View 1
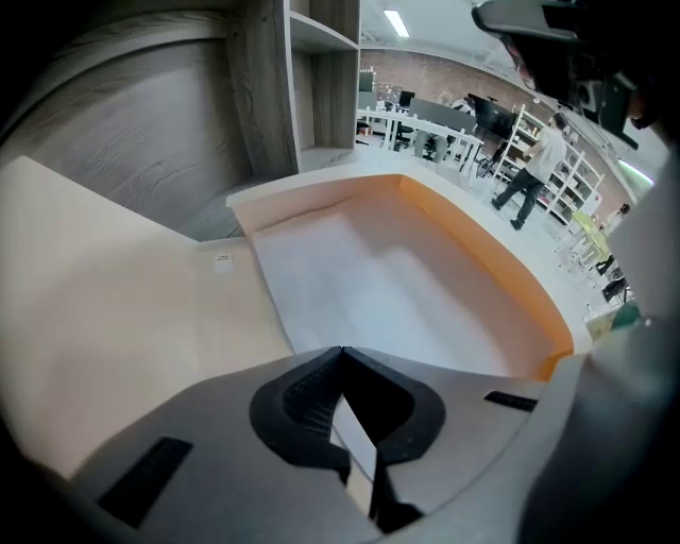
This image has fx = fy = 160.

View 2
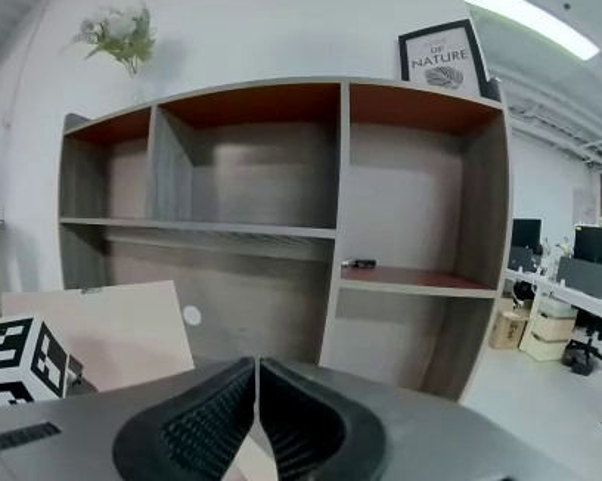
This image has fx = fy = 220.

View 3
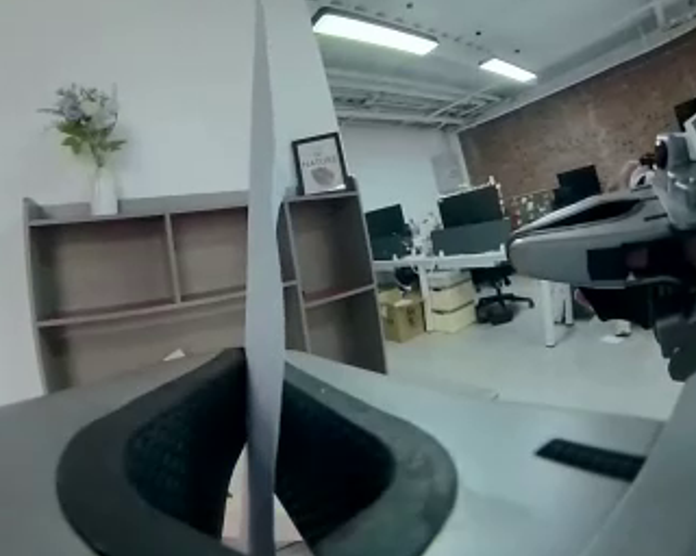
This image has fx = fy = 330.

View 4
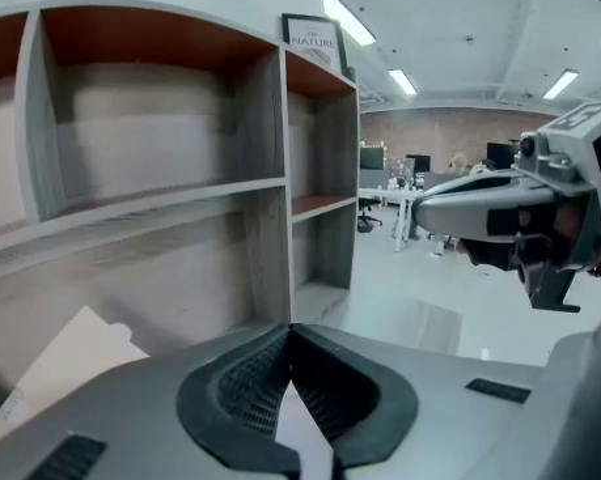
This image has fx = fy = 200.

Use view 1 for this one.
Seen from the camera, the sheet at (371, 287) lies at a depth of 13.2 cm.
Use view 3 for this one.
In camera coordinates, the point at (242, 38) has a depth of 89.9 cm.
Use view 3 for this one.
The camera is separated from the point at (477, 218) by 309.7 cm.
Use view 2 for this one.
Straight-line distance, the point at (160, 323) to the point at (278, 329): 23.8 cm.
